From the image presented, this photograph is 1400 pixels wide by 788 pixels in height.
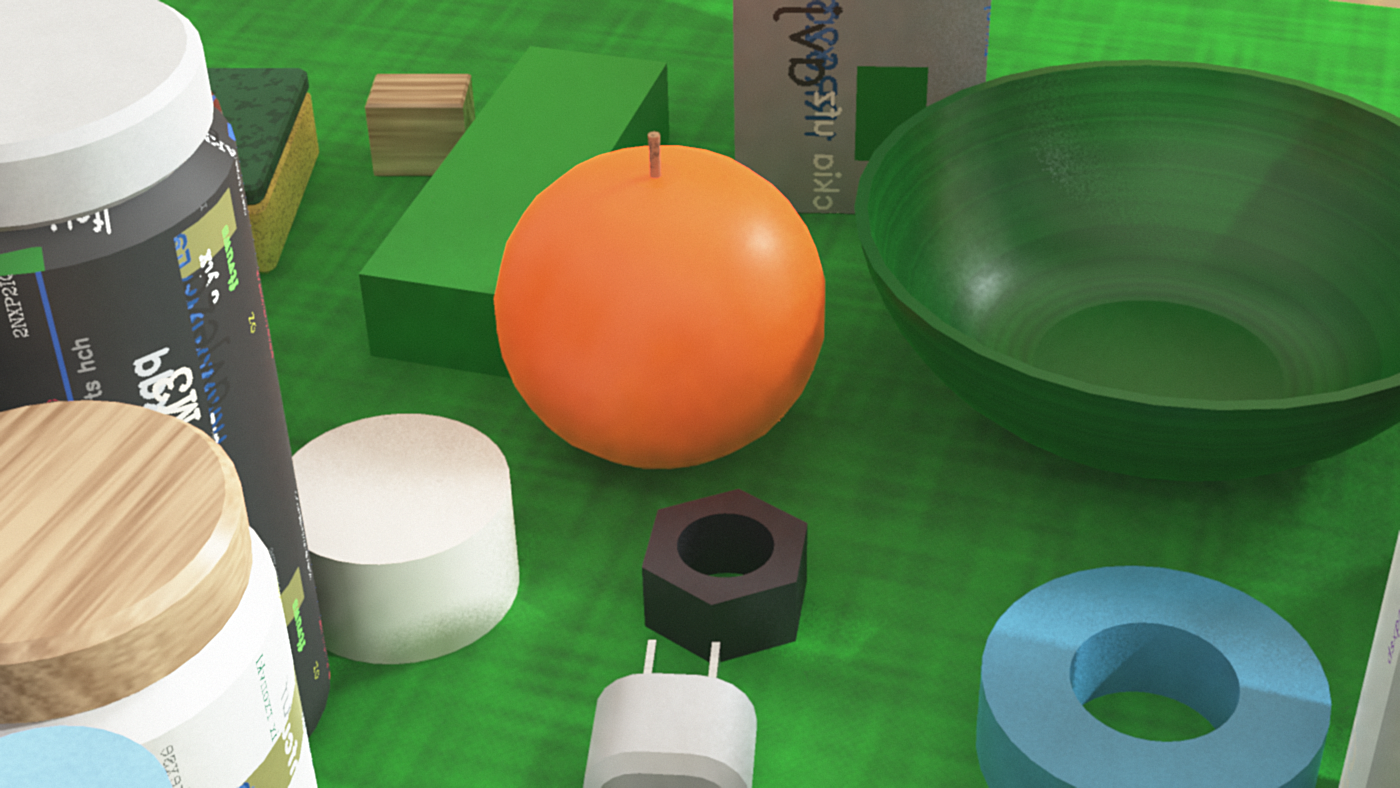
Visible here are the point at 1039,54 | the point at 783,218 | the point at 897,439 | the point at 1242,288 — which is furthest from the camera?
the point at 1039,54

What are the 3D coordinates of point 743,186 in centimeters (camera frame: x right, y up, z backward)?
(1.0, 4.5, -45.6)

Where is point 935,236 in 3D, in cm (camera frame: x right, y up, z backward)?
(5.8, 3.9, -51.4)

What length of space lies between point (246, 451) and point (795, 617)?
12.5 cm

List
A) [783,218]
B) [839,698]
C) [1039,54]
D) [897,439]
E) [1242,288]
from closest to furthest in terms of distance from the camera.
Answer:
1. [839,698]
2. [783,218]
3. [897,439]
4. [1242,288]
5. [1039,54]

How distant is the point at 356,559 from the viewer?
417mm

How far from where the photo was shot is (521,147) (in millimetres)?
552

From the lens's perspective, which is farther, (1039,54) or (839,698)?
(1039,54)

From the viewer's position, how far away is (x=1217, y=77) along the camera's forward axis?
52.9 centimetres

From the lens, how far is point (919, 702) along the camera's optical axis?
0.420m

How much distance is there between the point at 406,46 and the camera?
25.67 inches

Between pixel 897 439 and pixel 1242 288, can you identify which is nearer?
pixel 897 439

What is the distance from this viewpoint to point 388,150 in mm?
583

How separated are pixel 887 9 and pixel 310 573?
0.221 metres

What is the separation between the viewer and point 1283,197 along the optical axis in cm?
52.6

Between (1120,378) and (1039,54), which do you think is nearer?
(1120,378)

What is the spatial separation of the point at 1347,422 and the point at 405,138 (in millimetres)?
275

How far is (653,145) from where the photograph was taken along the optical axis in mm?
447

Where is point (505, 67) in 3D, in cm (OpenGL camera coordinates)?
(-6.0, 10.0, -64.0)

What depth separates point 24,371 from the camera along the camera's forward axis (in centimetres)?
32.9

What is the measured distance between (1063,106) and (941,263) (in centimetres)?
5.7

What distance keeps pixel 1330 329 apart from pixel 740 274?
0.519 feet

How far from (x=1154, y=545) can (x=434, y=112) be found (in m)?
0.237
